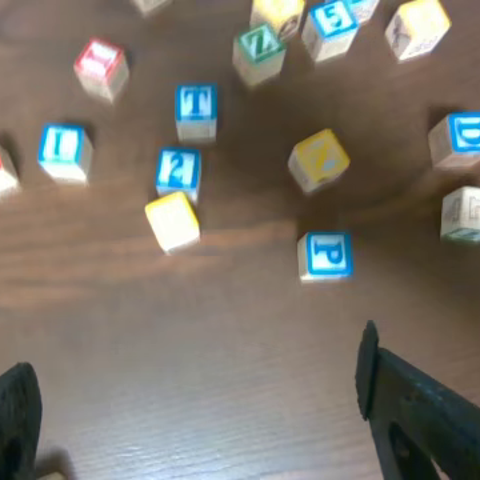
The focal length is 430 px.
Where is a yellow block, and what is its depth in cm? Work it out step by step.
Pixel: (174, 222)
Opposite edges: (162, 198), (184, 244)
Apparent size = sqrt((184 - 162)^2 + (244 - 198)^2) = 51 px
Physical size ≈ 3.6 cm
Depth = focal length * physical size / apparent size = 430 * 3.6 / 51 = 30.4 cm
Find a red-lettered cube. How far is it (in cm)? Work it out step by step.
Pixel: (103, 64)
Opposite edges: (77, 60), (126, 79)
Apparent size = sqrt((126 - 77)^2 + (79 - 60)^2) = 53 px
Physical size ≈ 4.0 cm
Depth = focal length * physical size / apparent size = 430 * 4.0 / 53 = 32.5 cm
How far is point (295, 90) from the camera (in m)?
0.354
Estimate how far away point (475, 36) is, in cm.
36.0
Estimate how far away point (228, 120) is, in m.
0.349
